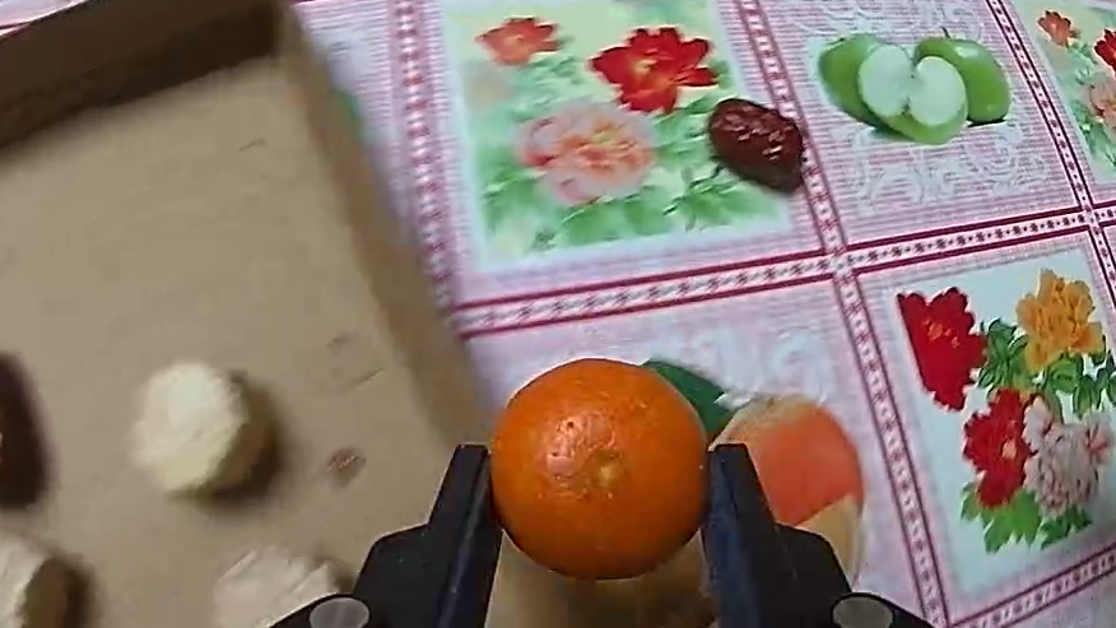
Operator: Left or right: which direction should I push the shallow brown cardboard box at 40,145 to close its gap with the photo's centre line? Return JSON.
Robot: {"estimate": "right"}
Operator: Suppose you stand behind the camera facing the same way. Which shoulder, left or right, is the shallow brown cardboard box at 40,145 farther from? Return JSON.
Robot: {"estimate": "right"}
